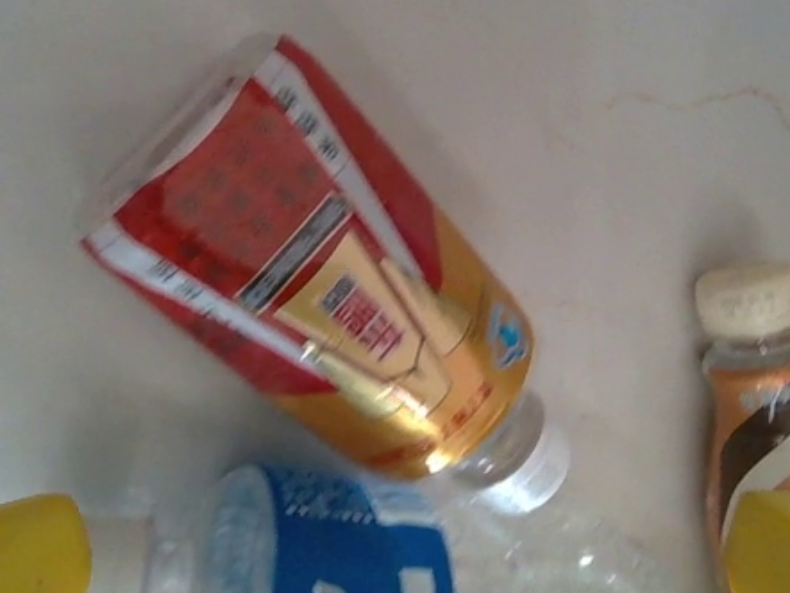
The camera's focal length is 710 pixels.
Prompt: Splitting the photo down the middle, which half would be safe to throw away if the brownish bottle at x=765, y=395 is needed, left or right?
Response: left

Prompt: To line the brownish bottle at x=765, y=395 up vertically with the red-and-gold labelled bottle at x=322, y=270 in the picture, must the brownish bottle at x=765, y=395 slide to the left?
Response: yes

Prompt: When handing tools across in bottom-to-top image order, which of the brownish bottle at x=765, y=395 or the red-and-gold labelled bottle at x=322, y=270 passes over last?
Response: the red-and-gold labelled bottle

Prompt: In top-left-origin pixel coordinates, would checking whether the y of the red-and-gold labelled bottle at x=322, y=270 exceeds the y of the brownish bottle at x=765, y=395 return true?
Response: no

